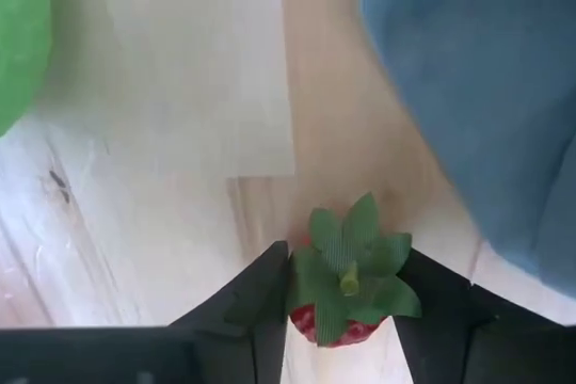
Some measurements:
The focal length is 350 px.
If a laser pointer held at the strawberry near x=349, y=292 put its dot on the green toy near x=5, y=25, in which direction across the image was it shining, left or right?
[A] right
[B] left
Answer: B
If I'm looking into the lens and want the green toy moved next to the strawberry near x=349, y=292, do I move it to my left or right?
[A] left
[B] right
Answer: A
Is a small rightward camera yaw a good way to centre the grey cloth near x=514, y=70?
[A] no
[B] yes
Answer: B
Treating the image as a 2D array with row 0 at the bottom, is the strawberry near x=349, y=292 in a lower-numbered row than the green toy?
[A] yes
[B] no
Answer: A
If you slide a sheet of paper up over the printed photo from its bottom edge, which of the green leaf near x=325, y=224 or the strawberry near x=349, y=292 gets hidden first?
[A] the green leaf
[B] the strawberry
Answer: B
